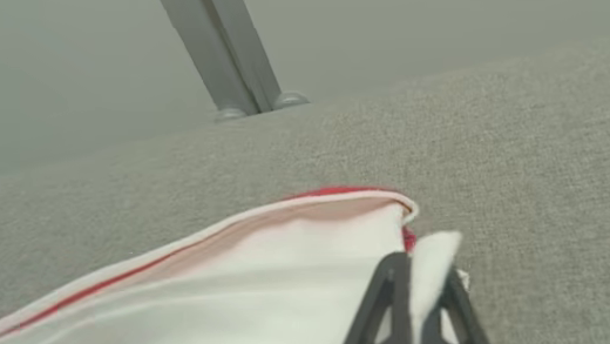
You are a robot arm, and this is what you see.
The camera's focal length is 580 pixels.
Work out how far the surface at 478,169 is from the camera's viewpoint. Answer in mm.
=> I'd say 213 mm.
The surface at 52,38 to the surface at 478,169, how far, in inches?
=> My estimate is 21.3 in.
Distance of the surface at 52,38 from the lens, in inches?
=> Depth: 24.9 in.
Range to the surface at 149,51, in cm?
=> Looks like 62.8 cm.
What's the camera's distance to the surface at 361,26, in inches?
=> 23.0 in from the camera.
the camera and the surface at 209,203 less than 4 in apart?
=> No
